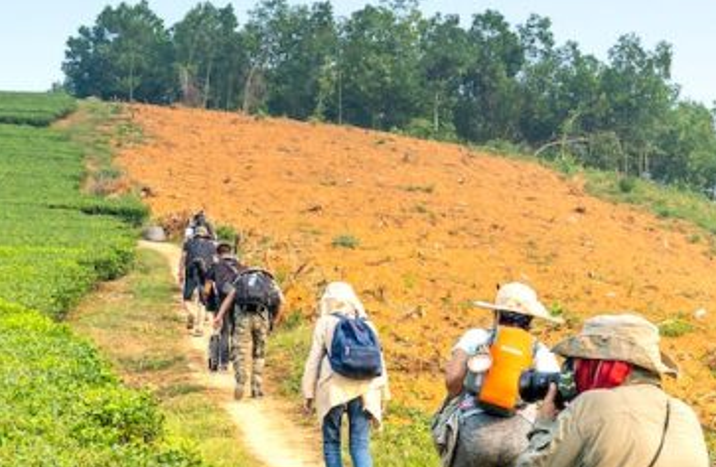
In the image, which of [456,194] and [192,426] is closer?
[192,426]

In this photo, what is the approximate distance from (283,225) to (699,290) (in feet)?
40.9

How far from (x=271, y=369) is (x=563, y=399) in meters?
11.1

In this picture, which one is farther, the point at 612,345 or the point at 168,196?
the point at 168,196

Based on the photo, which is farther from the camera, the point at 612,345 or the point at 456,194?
the point at 456,194

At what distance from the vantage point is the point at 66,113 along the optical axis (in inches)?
2649

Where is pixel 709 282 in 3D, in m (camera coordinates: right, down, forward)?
(11.05, 1.62, 36.87)

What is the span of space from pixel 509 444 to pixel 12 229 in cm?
2584

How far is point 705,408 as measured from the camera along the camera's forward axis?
15619 millimetres

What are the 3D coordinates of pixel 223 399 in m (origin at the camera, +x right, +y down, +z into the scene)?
(-1.81, 2.24, 14.68)

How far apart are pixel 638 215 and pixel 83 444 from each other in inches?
1777

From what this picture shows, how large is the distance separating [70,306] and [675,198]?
45785 millimetres

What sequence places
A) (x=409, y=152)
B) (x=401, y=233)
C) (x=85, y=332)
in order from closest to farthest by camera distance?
(x=85, y=332), (x=401, y=233), (x=409, y=152)

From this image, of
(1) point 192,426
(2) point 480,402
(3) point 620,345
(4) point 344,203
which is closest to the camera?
(3) point 620,345

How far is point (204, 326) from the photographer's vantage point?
66.3ft

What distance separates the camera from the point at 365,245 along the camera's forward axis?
32.3m

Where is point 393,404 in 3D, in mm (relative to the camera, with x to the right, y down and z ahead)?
(442, 2197, 14132)

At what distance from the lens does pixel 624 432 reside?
487 centimetres

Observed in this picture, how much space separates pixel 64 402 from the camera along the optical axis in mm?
11576

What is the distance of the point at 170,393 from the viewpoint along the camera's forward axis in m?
15.1

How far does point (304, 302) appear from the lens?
21731 millimetres

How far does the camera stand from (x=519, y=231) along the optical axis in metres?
39.4

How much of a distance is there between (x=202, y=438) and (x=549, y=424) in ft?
24.9
